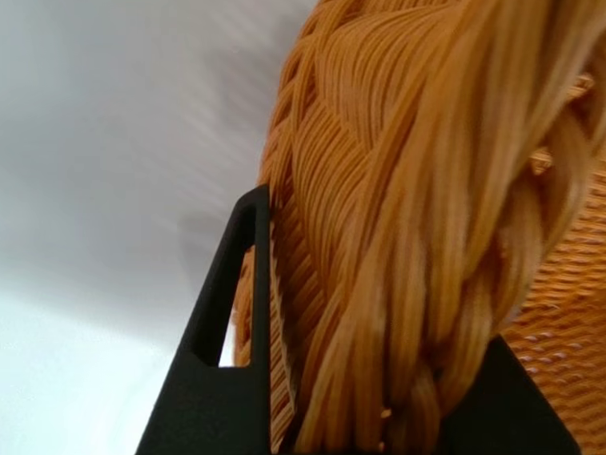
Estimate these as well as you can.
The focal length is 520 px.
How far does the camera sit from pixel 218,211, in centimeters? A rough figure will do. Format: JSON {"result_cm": 21}
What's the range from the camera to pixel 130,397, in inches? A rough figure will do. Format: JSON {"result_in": 10}
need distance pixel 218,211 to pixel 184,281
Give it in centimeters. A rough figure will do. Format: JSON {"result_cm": 4}
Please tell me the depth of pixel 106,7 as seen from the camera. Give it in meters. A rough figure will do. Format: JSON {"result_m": 0.14}
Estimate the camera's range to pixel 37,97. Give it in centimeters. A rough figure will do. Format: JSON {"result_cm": 15}
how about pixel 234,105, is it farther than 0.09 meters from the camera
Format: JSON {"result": true}
